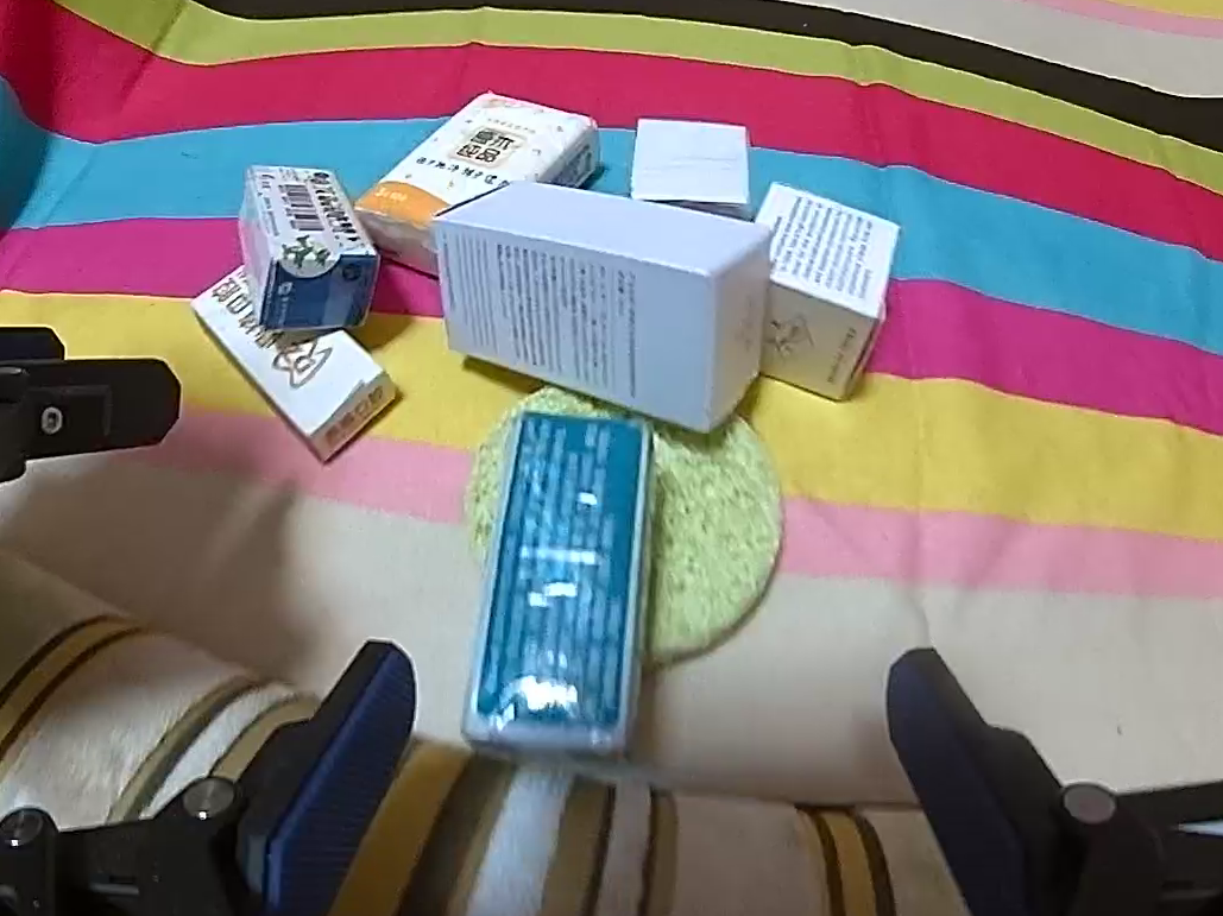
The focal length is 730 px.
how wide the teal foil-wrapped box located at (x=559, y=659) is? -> 1.2in
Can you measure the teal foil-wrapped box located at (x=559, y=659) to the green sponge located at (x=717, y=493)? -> 2.6in
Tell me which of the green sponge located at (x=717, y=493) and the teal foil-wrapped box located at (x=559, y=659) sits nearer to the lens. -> the teal foil-wrapped box
